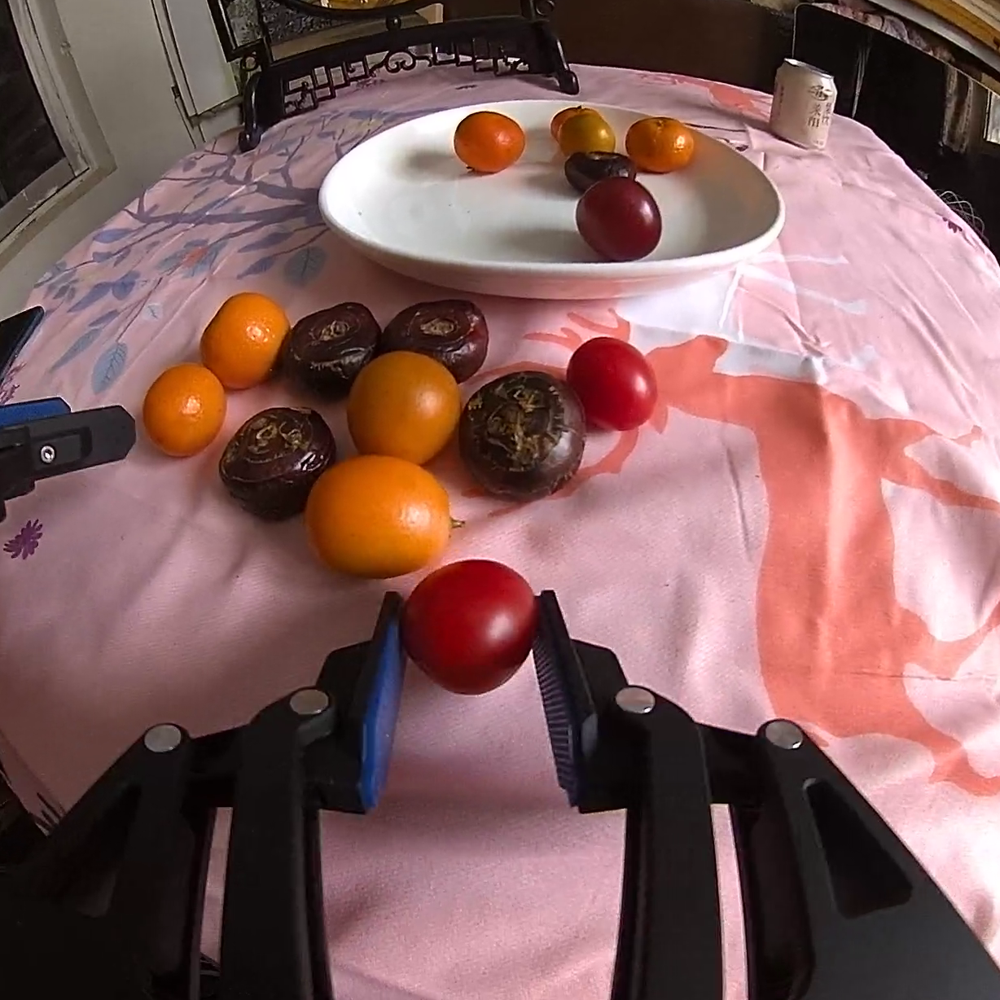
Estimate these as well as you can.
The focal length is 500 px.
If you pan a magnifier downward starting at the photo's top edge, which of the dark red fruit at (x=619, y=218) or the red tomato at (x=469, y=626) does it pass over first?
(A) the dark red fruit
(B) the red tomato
(A)
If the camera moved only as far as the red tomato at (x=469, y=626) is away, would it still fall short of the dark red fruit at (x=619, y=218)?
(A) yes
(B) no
(A)
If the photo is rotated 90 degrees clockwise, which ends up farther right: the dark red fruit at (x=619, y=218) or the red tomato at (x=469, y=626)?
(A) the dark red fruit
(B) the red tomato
(A)
